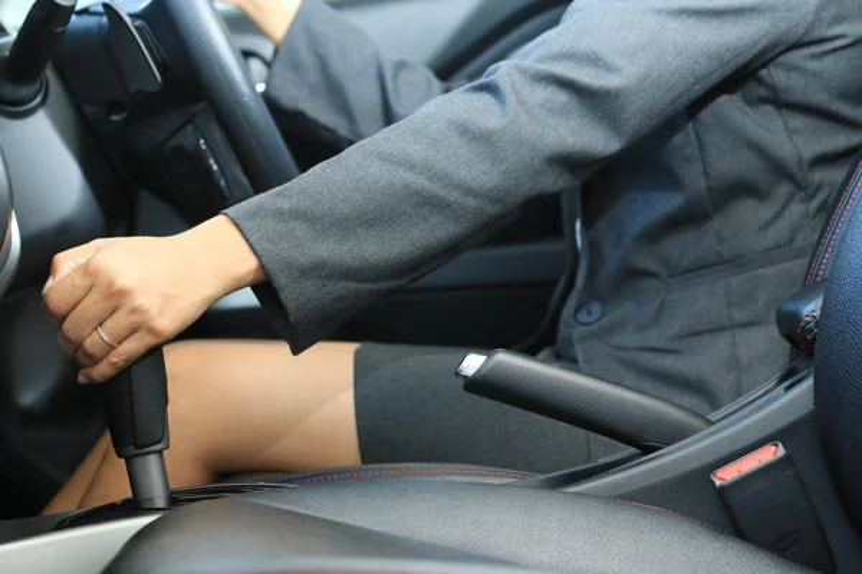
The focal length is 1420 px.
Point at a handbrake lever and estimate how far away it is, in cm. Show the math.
Location: (579, 399)
Opposite edges: (459, 368), (706, 428)
Size in pixels = sqrt((706 - 459)^2 + (428 - 368)^2) = 254 px
Real size: about 20.6 cm
Depth = focal length * real size / size in pixels = 1420 * 20.6 / 254 = 115.2 cm
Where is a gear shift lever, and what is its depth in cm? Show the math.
Location: (141, 426)
Opposite edges: (138, 359), (148, 507)
Size in pixels = sqrt((148 - 138)^2 + (507 - 359)^2) = 148 px
Real size: about 12.1 cm
Depth = focal length * real size / size in pixels = 1420 * 12.1 / 148 = 116.1 cm
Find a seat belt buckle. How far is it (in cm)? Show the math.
Location: (773, 507)
Opposite edges: (736, 461), (826, 573)
Size in pixels = sqrt((826 - 736)^2 + (573 - 461)^2) = 144 px
Real size: about 11.3 cm
Depth = focal length * real size / size in pixels = 1420 * 11.3 / 144 = 111.4 cm
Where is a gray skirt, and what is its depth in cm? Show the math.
Location: (454, 418)
Opposite edges: (354, 383), (621, 449)
Size in pixels = sqrt((621 - 354)^2 + (449 - 383)^2) = 275 px
Real size: about 28.3 cm
Depth = focal length * real size / size in pixels = 1420 * 28.3 / 275 = 146.1 cm
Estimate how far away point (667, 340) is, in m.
1.423
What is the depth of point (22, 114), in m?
1.488
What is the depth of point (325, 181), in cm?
123.7
